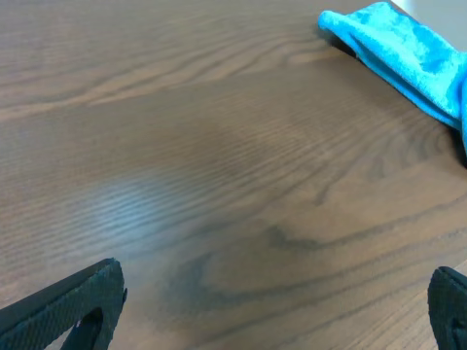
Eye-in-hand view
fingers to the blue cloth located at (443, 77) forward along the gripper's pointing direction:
31.2cm
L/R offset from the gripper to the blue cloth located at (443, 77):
right: 19.6cm
